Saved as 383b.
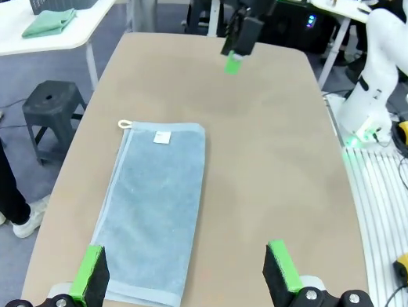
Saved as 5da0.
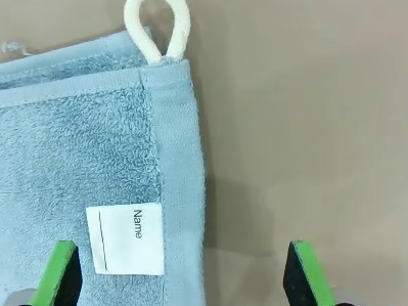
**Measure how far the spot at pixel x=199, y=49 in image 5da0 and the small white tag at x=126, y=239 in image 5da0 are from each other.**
3.4 in

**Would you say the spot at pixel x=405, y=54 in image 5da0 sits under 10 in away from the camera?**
Yes

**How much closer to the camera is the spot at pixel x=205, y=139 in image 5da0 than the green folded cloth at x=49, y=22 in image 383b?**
27.0 in

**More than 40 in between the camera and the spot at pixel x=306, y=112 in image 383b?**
No

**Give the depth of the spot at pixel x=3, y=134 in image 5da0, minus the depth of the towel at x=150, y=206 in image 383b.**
-13.2 in

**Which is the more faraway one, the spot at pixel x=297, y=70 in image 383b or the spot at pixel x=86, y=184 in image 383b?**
The spot at pixel x=297, y=70 in image 383b

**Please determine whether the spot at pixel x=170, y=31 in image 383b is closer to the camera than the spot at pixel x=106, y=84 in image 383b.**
No

